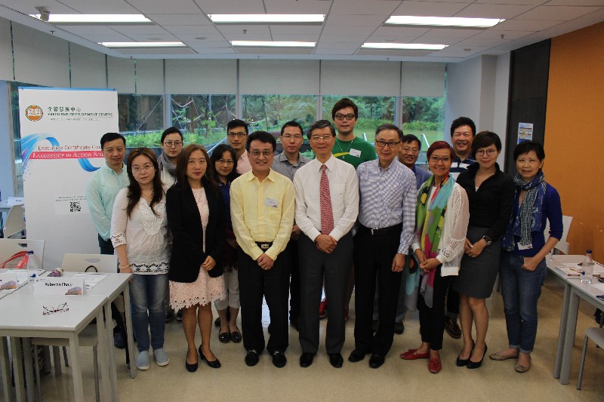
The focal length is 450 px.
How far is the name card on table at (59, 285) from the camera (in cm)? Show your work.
Edge pixels: (34, 286), (85, 286)
Actual span ≈ 30.8 cm
Apparent span = 85 − 34 = 51 px
Distance from the camera = focal length × actual span / apparent span = 450 × 30.8 / 51 = 271.8 cm
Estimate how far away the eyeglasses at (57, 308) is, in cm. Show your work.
Edge pixels: (42, 310), (68, 305)
Actual span ≈ 14.8 cm
Apparent span = √((68 − 42)² + (310 − 305)²) = 26 px
Distance from the camera = focal length × actual span / apparent span = 450 × 14.8 / 26 = 256.2 cm
